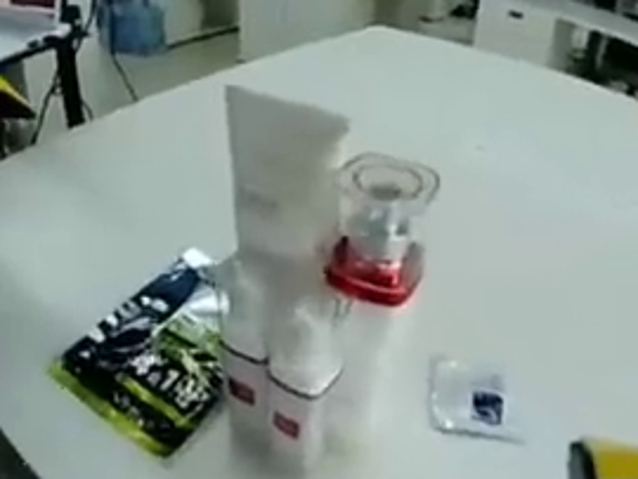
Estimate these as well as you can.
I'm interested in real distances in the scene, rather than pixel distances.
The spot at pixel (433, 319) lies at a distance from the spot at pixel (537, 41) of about 217.3 cm.
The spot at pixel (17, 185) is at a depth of 48.0 cm.
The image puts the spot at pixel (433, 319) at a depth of 35.6 cm.
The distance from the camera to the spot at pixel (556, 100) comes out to 81.4 cm.
